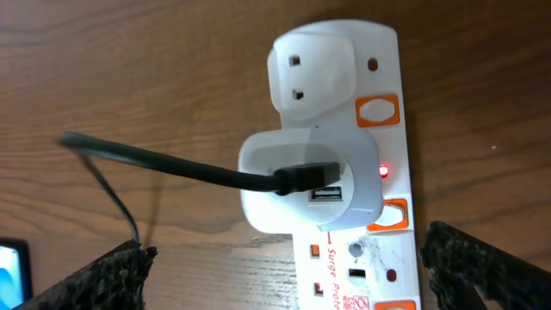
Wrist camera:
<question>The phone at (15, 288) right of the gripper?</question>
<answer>No.</answer>
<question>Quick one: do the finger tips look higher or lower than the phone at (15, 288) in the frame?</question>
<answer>Higher.</answer>
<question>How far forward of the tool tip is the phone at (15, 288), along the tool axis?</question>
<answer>5.9 in.</answer>
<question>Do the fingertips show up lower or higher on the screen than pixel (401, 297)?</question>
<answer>Higher.</answer>
